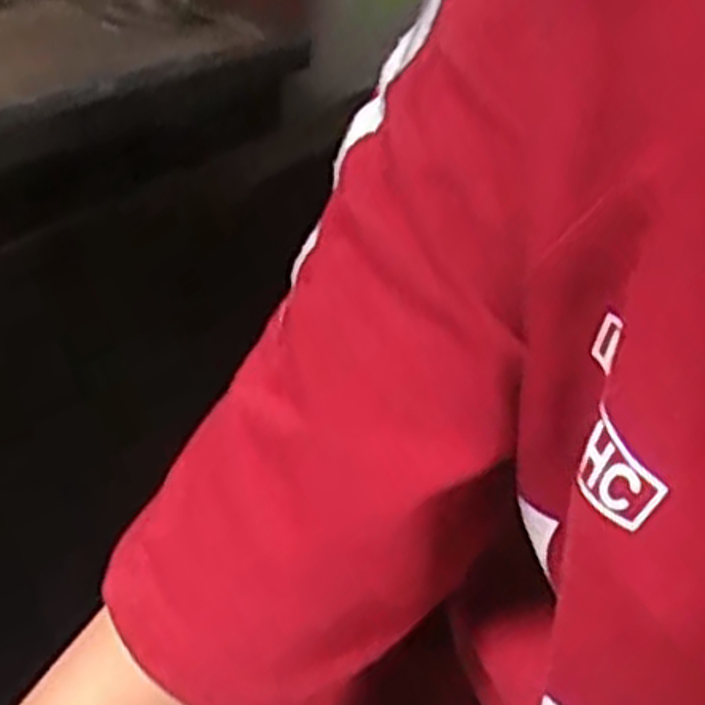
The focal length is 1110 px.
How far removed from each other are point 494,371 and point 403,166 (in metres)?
0.06

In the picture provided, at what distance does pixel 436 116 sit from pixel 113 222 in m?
0.25

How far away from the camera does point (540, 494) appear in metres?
0.30

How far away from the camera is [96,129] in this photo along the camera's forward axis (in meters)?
0.45

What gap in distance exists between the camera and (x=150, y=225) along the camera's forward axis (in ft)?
1.62

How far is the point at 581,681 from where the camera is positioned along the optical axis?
272mm

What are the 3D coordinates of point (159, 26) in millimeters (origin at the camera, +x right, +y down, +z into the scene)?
(-90, -152, 517)

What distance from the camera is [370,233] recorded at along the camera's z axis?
0.27m

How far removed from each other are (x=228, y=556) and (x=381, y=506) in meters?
0.04

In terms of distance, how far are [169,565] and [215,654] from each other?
0.086 feet

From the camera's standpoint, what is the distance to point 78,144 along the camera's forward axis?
0.44 metres

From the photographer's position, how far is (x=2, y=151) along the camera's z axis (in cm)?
41.5

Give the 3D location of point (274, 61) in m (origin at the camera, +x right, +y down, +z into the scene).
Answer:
(-0.038, -0.141, 0.536)

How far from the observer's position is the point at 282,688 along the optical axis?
0.31m

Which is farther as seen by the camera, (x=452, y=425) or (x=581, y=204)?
(x=452, y=425)

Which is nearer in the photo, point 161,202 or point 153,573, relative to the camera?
point 153,573

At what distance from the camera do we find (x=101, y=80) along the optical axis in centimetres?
46.2

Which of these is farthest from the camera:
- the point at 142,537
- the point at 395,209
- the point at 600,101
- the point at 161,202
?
the point at 161,202

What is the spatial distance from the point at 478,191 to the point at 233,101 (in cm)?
28.9

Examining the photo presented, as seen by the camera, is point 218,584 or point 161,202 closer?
point 218,584

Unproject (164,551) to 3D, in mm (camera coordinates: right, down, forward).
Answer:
(-50, 53, 304)

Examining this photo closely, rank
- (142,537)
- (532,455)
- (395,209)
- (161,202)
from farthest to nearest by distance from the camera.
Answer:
(161,202) > (142,537) > (532,455) > (395,209)

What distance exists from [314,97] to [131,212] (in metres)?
0.14
